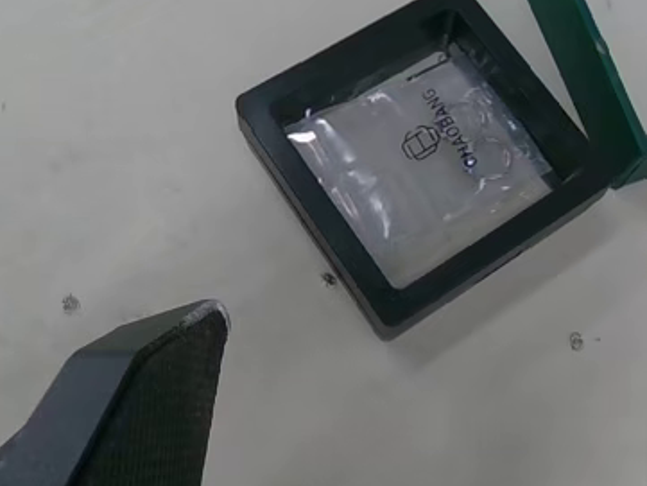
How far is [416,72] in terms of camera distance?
18.6 centimetres

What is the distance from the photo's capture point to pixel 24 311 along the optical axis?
7.08 inches

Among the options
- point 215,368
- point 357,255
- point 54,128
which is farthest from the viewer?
point 54,128

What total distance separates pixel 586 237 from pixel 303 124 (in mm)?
80

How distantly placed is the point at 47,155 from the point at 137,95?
0.090 feet

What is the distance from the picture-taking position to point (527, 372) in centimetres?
17.2

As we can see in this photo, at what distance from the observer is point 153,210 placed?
188 mm

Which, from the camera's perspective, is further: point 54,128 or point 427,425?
point 54,128

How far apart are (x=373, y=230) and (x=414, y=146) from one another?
0.025 metres

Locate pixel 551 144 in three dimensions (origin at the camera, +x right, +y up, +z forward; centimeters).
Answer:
(5.8, 2.5, 17.5)

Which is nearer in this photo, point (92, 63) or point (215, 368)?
point (215, 368)

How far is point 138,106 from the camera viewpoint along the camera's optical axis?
0.197 metres

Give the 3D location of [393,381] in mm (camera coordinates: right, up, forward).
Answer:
(17, -34, 173)

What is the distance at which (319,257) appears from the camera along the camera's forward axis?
184 mm

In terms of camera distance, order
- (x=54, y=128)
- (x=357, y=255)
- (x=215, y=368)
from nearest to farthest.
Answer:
(x=215, y=368) → (x=357, y=255) → (x=54, y=128)

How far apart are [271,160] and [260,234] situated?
2.2cm

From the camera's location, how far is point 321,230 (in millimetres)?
167

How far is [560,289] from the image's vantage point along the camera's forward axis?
179 mm

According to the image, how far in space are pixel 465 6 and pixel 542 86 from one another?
29 mm

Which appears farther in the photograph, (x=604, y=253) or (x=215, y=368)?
(x=604, y=253)

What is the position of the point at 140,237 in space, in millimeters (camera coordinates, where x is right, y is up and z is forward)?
(-46, 1, 185)

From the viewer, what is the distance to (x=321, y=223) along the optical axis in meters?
0.167

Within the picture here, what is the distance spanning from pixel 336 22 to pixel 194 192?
0.064 meters
